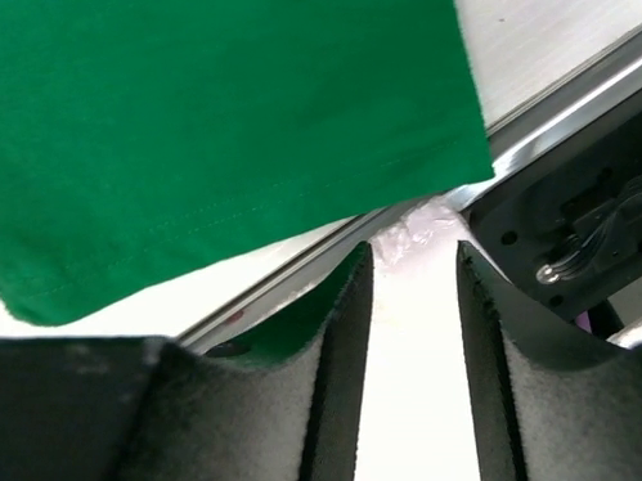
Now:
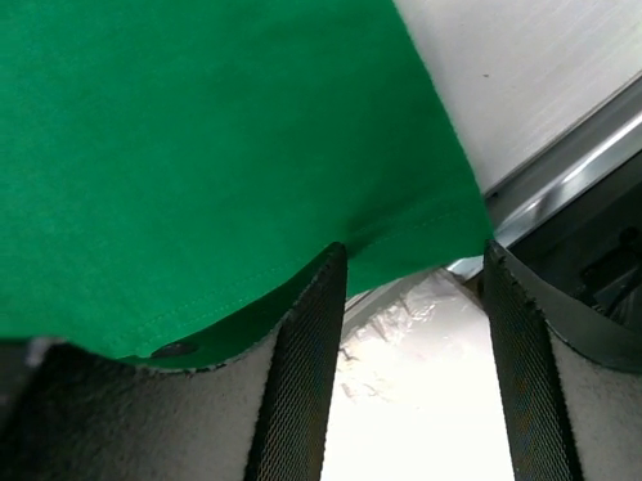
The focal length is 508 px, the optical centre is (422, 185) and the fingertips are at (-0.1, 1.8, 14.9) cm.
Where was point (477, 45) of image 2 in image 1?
out of view
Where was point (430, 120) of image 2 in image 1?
[450, 53]
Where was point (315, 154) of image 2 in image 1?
[350, 72]
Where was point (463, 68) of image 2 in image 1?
[484, 11]
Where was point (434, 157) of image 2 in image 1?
[450, 87]
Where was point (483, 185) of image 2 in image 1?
[487, 119]
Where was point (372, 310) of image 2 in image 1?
[374, 231]
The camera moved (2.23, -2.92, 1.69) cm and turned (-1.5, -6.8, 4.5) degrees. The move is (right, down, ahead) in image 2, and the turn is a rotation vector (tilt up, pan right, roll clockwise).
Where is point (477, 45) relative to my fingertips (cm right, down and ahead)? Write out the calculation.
In image 1: out of view, so can't triangulate
Depth ≈ 13.2 cm
Right of the camera = (x − centre x) × depth / focal length = (477 − 422) × 13.2 / 508 = 1.4 cm
Down from the camera = (y − centre y) × depth / focal length = (45 − 185) × 13.2 / 508 = -3.6 cm
From the fingertips = (right, down, depth) − fingertips = (1.4, -3.6, 13.2) − (-0.1, 1.8, 14.9) = (1.5, -5.4, -1.7) cm
Would closing now pinch that exact spot? no
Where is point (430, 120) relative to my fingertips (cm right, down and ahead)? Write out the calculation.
In image 1: (450, 53)
Lens distortion: small
Corrected for the turn = (450, 53) rotated by (1.5, 6.8, -4.5) degrees = (500, 33)
Parallax in y = 33 − 120 = -87 px
Pixels from centre = 33 − 185 = -152 px
Depth = (focal length × move down − pixels from centre × move ahead) / parallax = (508 × (-2.92) − (-152) × 1.69) / (-87) = (-1483.36 − (-256.88)) / (-87) = -1226.48 / (-87) = 14.1 cm
Right of the camera = (x − centre x) × depth / focal length = (430 − 422) × 14.1 / 508 = 0.2 cm
Down from the camera = (y − centre y) × depth / focal length = (120 − 185) × 14.1 / 508 = -1.8 cm
From the fingertips = (right, down, depth) − fingertips = (0.2, -1.8, 14.1) − (-0.1, 1.8, 14.9) = (0.3, -3.6, -0.8) cm
Would closing now pinch that exact spot? no
